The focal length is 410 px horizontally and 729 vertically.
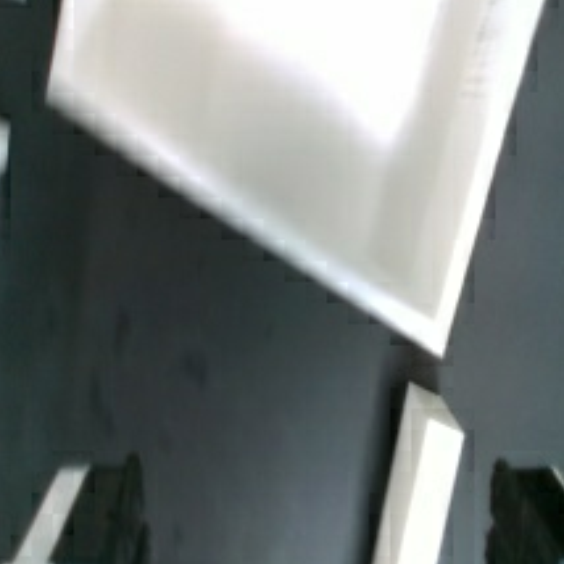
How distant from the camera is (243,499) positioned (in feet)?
0.838

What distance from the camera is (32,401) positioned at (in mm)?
241

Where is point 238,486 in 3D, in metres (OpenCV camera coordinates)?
(-0.026, 0.070, 0.254)

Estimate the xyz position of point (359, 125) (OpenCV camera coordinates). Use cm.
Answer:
(4.3, -4.9, 22.9)

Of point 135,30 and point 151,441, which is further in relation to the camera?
point 151,441

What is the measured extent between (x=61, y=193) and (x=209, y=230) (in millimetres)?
79

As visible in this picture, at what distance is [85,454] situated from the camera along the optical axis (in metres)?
0.246

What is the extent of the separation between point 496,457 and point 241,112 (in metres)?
0.197

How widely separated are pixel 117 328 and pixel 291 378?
10.1cm

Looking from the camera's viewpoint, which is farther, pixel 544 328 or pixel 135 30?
pixel 544 328

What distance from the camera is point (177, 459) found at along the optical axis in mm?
250

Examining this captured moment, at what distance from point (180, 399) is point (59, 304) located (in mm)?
72

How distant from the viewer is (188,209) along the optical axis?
0.231 meters

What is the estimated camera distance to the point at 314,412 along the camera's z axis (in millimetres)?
251

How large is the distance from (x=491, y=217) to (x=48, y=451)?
0.881 ft

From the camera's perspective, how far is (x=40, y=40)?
0.709 ft

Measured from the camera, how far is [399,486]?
246 mm

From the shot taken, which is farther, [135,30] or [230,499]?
[230,499]

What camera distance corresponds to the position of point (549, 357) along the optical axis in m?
0.254

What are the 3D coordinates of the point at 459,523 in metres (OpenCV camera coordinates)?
(0.113, 0.087, 0.265)

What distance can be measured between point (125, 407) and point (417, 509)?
170mm
